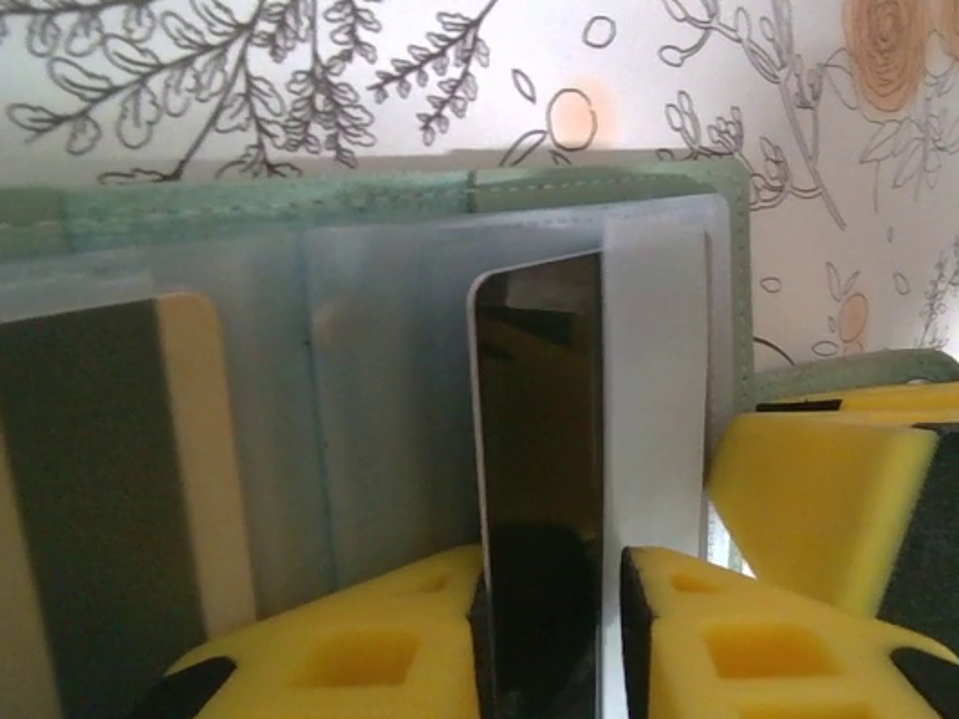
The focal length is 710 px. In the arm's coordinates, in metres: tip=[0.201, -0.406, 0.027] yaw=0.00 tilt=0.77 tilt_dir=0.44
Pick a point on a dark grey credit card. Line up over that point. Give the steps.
Dark grey credit card: pixel (539, 430)
Spot straight below the gripper: (561, 578)
Error right in the image ≈ -0.006 m
Error up in the image ≈ 0.022 m
Image right, in the arm's axes = (cos(yaw), sin(yaw)) = (cos(0.00), sin(0.00)) = (1.000, 0.000)
Image up, in the arm's axes = (-sin(yaw), cos(yaw)) = (0.000, 1.000)
Move = error right * image right + error up * image up = -0.006 * (1.000, 0.000) + 0.022 * (0.000, 1.000) = (-0.006, 0.022) m
Goal = tip + move = (0.201, -0.406) + (-0.006, 0.022) = (0.195, -0.384) m
Length of the move = sqrt((-0.006)^2 + 0.022^2) = 0.023 m
Lined up before the move (within 0.02 m)? 0.023 >= 0.02, so no
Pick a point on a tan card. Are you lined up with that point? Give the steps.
Tan card: pixel (201, 430)
Spot straight below the gripper: (561, 578)
Error right in the image ≈ -0.041 m
Error up in the image ≈ 0.028 m
Image right, in the arm's axes = (cos(yaw), sin(yaw)) = (cos(0.00), sin(0.00)) = (1.000, 0.000)
Image up, in the arm's axes = (-sin(yaw), cos(yaw)) = (0.000, 1.000)
Move = error right * image right + error up * image up = -0.041 * (1.000, 0.000) + 0.028 * (0.000, 1.000) = (-0.041, 0.028) m
Goal = tip + move = (0.201, -0.406) + (-0.041, 0.028) = (0.160, -0.378) m
Length of the move = sqrt((-0.041)^2 + 0.028^2) = 0.050 m
Lined up (within 0.02 m)? 0.050 >= 0.02, so no
